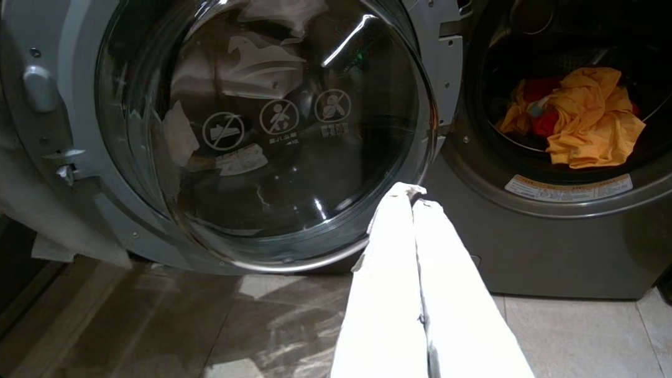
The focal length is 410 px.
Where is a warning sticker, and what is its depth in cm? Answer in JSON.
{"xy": [529, 188], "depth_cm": 81.9}
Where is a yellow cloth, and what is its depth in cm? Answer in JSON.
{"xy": [598, 128], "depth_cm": 81.0}
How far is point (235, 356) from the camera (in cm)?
90.4
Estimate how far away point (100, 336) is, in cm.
93.1
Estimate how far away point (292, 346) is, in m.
0.925
